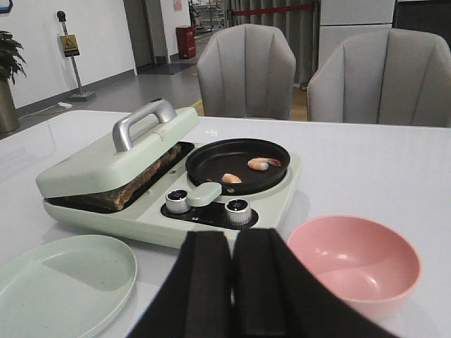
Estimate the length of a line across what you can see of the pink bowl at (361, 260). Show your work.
Real size ≈ 13.2 cm
Edges: (308, 221), (408, 295)
Apparent size = √((408 - 308)² + (295 - 221)²) = 124 px
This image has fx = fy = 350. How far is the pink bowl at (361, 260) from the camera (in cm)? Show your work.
Depth = focal length × real size / apparent size = 350 × 13.2 / 124 = 37.3 cm
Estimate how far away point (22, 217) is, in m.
0.587
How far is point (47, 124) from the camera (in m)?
1.036
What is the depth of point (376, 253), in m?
0.404
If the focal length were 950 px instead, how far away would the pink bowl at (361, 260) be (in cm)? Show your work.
Depth = focal length × real size / apparent size = 950 × 13.2 / 124 = 101.1 cm
